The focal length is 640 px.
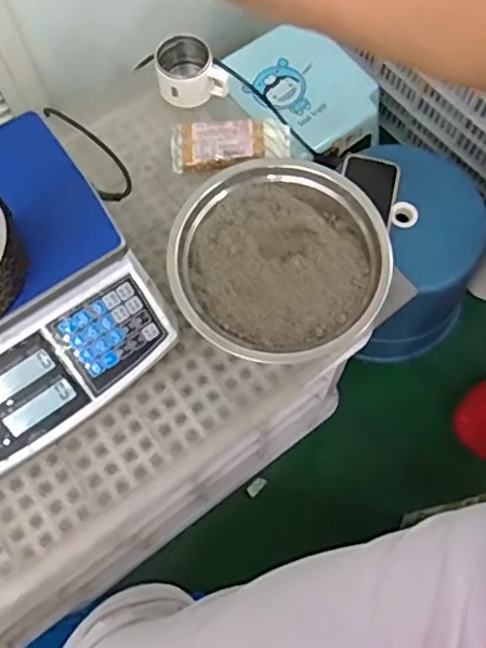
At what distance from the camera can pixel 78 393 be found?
0.620m

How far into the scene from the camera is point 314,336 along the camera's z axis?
2.073 ft

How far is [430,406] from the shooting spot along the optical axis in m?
1.037

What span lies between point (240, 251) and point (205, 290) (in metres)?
0.054

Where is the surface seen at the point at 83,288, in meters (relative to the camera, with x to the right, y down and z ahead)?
(-0.145, -0.034, 0.594)

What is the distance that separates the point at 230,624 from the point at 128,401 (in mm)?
256

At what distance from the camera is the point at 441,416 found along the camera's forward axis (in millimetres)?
1033

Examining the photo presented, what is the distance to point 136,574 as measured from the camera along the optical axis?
91.4cm

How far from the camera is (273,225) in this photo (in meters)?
0.651

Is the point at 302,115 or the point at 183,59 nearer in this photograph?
the point at 183,59

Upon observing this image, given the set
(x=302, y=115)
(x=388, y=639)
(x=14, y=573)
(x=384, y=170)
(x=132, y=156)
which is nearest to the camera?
(x=388, y=639)

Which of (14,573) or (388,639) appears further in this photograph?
(14,573)

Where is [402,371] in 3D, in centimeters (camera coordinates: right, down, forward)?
(26.4, 7.5, 105.2)

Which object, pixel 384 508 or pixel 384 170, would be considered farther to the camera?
pixel 384 508

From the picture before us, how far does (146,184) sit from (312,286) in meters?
0.260

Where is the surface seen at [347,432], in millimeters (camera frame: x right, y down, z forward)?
(169, 170, 1033)

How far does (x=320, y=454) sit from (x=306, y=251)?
491 mm

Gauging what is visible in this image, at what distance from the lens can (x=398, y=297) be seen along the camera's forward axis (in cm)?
67.7

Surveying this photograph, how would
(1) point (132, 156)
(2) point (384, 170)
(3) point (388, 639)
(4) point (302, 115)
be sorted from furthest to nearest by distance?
1. (4) point (302, 115)
2. (2) point (384, 170)
3. (1) point (132, 156)
4. (3) point (388, 639)

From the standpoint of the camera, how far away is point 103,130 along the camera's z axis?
786mm

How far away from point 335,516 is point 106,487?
47.8cm

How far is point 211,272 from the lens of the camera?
65.2 centimetres

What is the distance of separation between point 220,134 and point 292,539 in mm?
606
